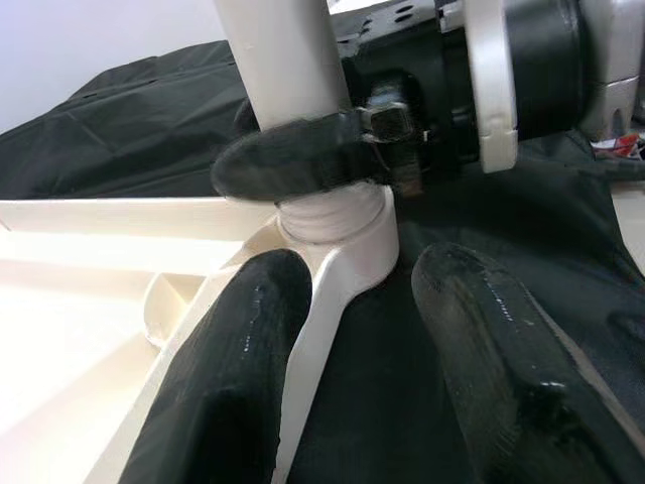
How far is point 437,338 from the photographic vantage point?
86mm

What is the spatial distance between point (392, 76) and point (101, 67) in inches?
24.29

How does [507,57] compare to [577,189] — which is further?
[577,189]

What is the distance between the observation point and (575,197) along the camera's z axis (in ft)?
0.66

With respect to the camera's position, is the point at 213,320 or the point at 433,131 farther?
the point at 433,131

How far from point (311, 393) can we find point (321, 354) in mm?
16

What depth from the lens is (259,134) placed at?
13.2 cm

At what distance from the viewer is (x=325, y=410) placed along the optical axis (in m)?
0.15

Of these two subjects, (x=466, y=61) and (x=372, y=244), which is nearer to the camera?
(x=466, y=61)

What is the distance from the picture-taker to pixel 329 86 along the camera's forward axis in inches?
5.45

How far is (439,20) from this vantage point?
119 mm

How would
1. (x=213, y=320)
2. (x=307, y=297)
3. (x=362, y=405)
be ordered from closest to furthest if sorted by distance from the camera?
(x=213, y=320) → (x=307, y=297) → (x=362, y=405)

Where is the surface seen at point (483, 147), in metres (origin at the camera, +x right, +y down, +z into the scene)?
(0.047, -0.029, 0.123)

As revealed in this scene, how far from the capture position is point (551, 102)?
11.9cm

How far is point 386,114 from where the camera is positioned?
11.3cm

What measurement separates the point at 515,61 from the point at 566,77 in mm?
16

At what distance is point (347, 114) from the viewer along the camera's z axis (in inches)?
4.73

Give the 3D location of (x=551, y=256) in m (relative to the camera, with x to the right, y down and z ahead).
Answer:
(0.101, 0.006, 0.183)

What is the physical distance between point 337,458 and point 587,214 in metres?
0.16

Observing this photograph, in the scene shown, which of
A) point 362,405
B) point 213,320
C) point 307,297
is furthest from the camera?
point 362,405

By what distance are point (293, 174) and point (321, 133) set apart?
0.051ft

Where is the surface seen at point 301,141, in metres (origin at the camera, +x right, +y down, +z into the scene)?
(-0.008, -0.031, 0.123)

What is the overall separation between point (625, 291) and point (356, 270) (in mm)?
109
